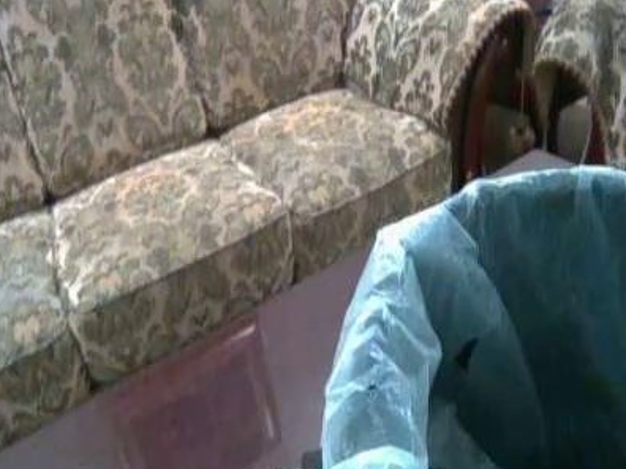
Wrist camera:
(1) What is the true 3D distance from the spot at x=269, y=43 to the spot at x=245, y=283? A rough figure will do. Answer in a sentence.
Solution: The 3D distance between the spot at x=269, y=43 and the spot at x=245, y=283 comes to 0.8 metres.
(2) How far is the spot at x=286, y=68 from me, looking through this camera? A rough figure will do. Answer in a sentence.
Solution: The scene depth at the spot at x=286, y=68 is 1.9 metres.
(3) Say how much deeper the spot at x=269, y=43 sits than the spot at x=245, y=283. A rough figure will do. Answer in a sentence.
Solution: From the viewpoint, the spot at x=269, y=43 is farther than the spot at x=245, y=283 by approximately 0.5 metres.
